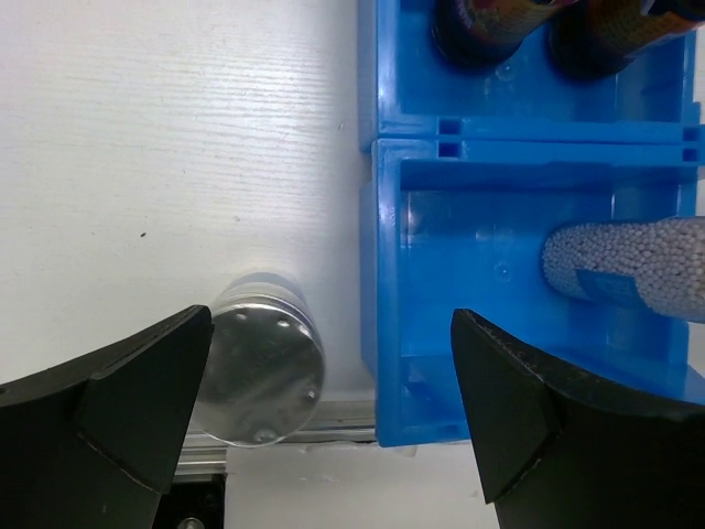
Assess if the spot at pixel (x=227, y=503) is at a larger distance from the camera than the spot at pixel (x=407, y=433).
yep
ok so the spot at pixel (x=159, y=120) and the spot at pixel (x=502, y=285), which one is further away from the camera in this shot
For the spot at pixel (x=159, y=120) versus the spot at pixel (x=502, y=285), the deeper object is the spot at pixel (x=502, y=285).
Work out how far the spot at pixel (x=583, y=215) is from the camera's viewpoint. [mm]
Looking through the camera, the spot at pixel (x=583, y=215) is about 340 mm away.
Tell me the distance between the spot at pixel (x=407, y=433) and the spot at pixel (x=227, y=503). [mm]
distance from the spot at pixel (x=407, y=433) to the spot at pixel (x=227, y=503) is roughly 181 mm
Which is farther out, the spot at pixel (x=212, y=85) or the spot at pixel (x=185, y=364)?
Between the spot at pixel (x=212, y=85) and the spot at pixel (x=185, y=364), the more distant from the lens is the spot at pixel (x=212, y=85).
